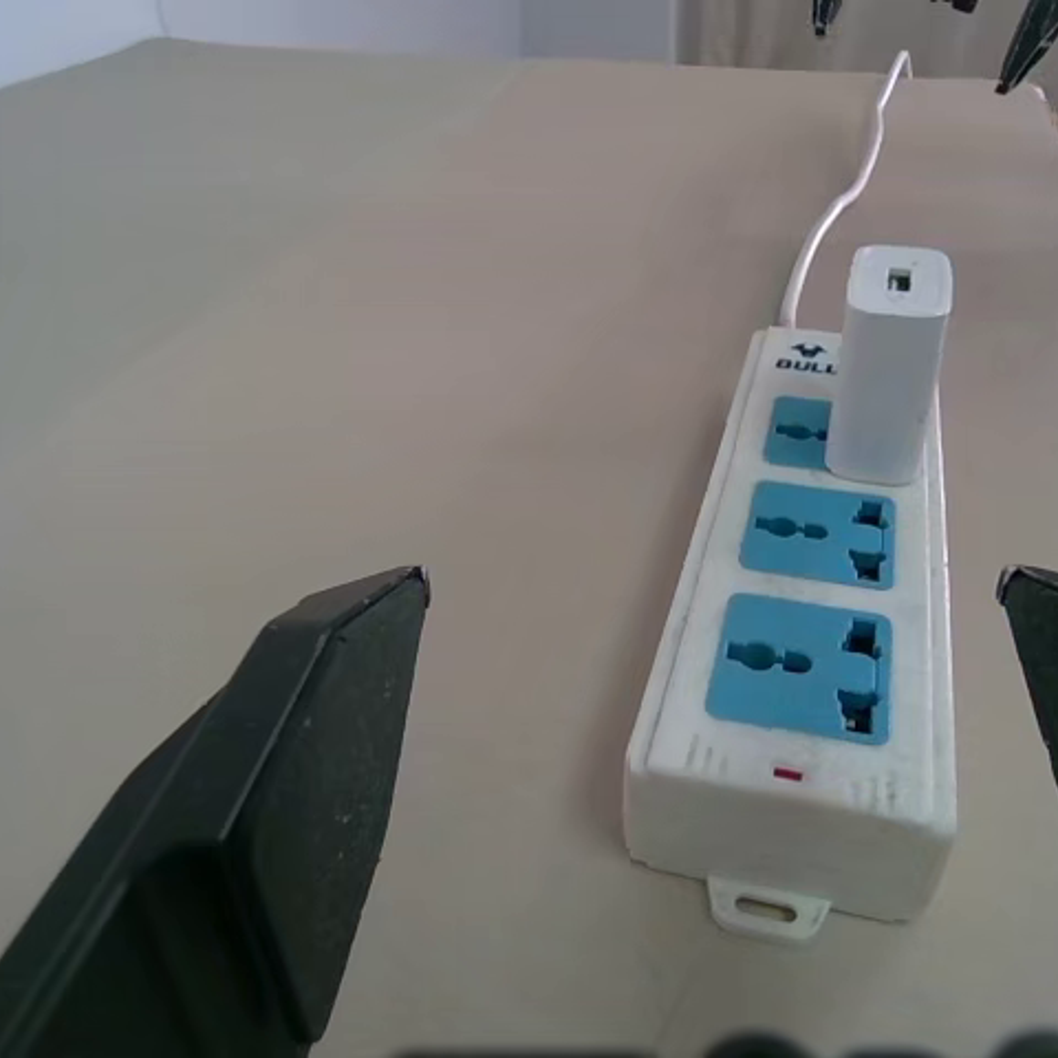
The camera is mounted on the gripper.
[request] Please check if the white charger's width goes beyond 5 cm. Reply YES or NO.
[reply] NO
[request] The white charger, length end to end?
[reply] 5.6 cm
